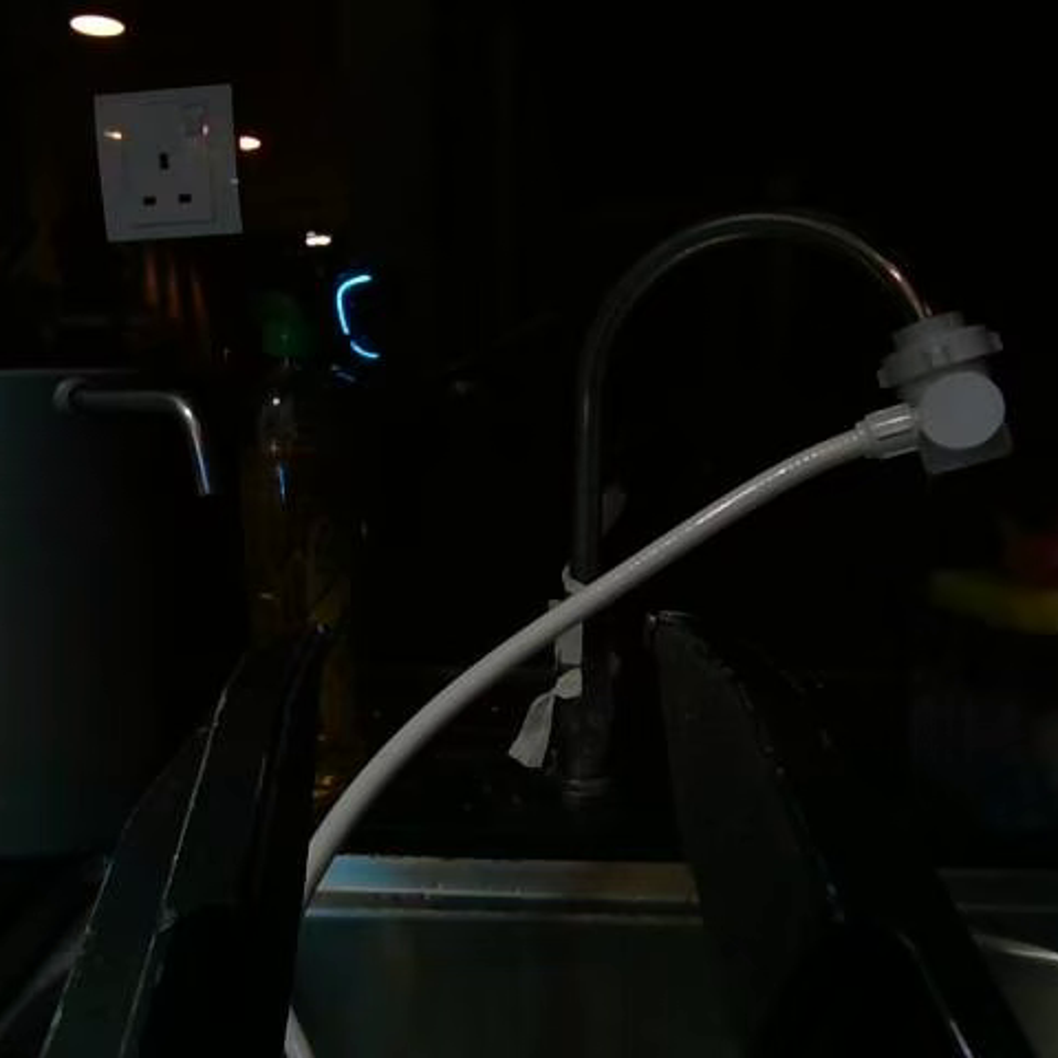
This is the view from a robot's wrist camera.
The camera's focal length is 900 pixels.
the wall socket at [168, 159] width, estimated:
8.2cm
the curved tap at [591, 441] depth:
46.0cm
